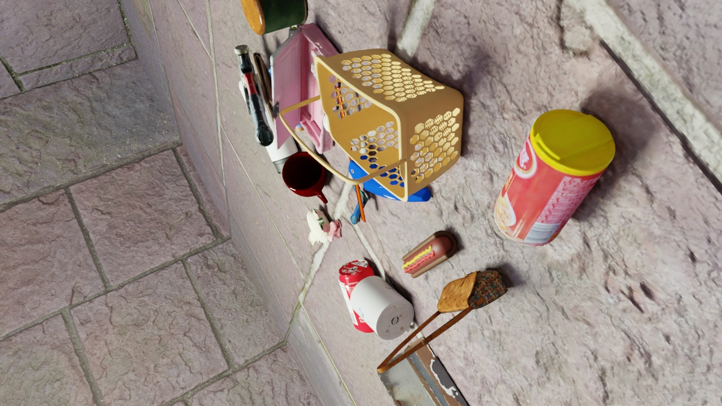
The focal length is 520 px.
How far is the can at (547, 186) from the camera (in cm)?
46.1
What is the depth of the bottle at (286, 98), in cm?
99.7
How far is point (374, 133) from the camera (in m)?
0.550
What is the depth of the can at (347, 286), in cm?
107.1
